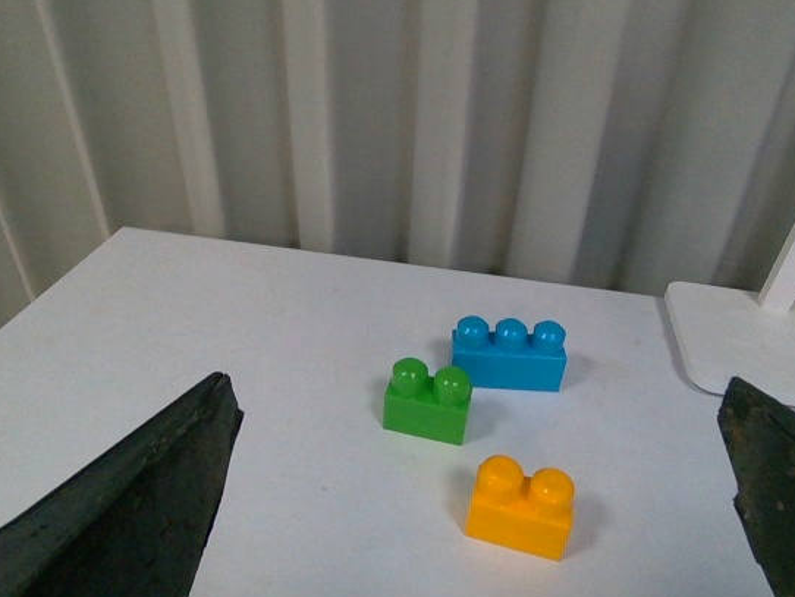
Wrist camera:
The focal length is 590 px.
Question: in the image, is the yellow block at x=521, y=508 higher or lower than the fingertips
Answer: Lower.

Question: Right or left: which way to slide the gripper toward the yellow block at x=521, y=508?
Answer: Right.

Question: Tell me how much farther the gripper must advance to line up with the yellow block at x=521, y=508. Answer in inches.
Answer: 6.5 inches.

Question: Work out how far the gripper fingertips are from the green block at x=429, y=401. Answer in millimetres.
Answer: 341 millimetres.

